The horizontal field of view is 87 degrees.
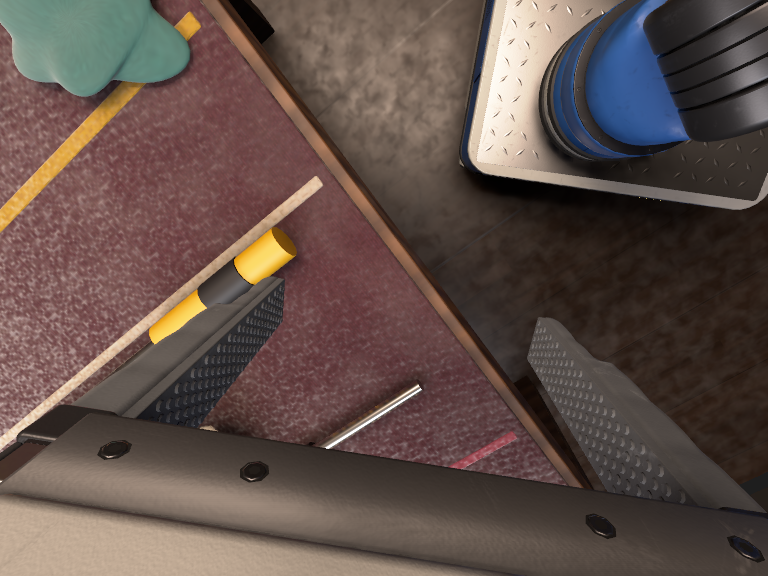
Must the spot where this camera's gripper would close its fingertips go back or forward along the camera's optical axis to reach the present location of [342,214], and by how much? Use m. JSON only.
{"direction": "forward", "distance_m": 0.112}

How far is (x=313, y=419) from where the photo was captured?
0.375 m

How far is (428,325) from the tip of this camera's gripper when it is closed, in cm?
13.7

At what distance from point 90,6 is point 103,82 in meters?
0.047

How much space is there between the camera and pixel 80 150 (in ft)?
1.046

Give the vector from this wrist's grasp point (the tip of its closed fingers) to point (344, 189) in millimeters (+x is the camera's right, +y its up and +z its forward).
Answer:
(-43, 94, 109)

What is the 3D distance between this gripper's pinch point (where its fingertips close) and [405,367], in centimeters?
15.6

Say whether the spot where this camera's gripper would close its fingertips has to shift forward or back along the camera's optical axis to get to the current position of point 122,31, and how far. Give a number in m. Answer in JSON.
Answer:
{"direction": "forward", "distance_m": 0.071}

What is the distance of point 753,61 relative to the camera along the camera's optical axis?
330 millimetres

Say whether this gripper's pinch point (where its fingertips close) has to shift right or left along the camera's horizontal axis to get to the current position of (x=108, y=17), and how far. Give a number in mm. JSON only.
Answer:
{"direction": "left", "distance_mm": 201}

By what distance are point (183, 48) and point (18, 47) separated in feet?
0.384

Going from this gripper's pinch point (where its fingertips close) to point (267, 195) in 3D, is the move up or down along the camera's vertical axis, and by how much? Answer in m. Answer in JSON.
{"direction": "up", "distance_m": 0.089}

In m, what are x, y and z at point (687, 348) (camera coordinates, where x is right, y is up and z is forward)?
(0.813, -0.162, 1.077)

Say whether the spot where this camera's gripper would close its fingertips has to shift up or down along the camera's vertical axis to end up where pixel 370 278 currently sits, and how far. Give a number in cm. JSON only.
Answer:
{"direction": "up", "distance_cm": 2.4}

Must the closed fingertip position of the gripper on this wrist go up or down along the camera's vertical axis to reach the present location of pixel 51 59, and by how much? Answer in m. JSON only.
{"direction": "up", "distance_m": 0.178}

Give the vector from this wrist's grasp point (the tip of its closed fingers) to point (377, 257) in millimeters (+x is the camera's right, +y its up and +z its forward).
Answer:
(-17, 41, 120)

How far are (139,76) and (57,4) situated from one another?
0.063 metres

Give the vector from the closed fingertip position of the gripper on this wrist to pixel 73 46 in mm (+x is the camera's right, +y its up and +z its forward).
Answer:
(-228, 184, 73)

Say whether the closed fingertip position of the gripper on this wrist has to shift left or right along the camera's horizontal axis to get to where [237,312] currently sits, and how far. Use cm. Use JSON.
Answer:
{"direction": "left", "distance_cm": 6.9}

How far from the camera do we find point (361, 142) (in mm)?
984
